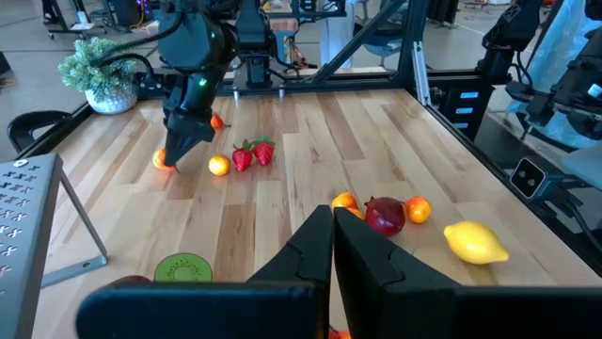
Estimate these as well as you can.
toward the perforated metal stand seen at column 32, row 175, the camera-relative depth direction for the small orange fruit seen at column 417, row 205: closer
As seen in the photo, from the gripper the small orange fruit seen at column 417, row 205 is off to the right.
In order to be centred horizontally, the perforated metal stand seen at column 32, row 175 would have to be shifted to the right.
